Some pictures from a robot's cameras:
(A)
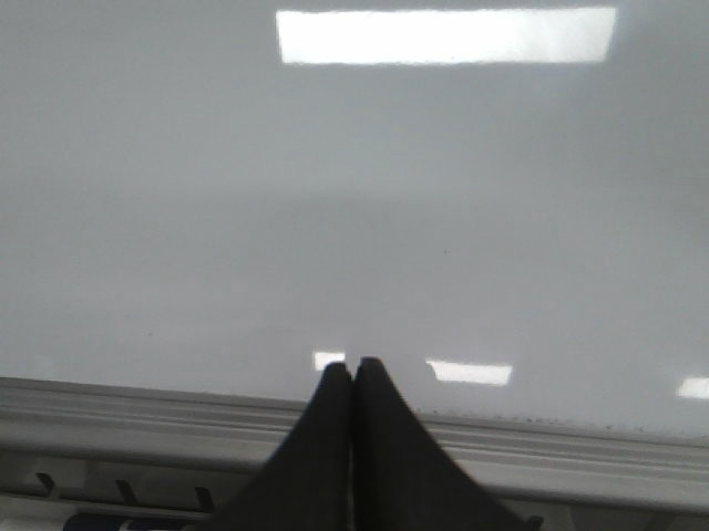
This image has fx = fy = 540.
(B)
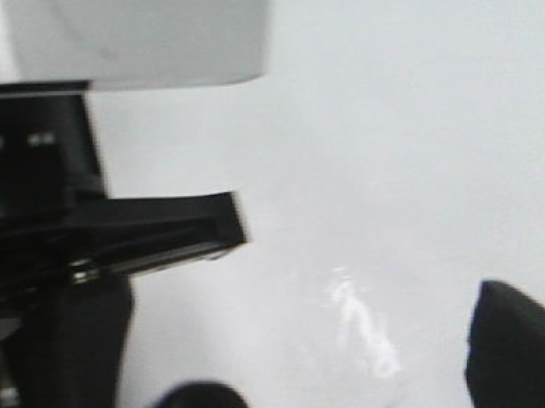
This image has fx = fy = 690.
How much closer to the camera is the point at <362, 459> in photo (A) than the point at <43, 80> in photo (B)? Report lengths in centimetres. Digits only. 2.5
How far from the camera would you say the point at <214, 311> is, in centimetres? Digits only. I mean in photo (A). 24.5
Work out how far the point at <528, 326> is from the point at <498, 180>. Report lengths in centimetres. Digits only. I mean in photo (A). 6.5
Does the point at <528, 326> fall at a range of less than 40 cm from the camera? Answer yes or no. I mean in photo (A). Yes.
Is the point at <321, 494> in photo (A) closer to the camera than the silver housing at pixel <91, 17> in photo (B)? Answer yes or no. Yes.
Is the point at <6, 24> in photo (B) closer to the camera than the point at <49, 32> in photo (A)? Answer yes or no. Yes.
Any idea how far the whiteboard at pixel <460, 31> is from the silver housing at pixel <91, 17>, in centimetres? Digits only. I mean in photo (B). 35.7
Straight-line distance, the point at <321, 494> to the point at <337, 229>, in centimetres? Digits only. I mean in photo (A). 17.8
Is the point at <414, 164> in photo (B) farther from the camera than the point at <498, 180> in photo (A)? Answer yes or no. Yes.
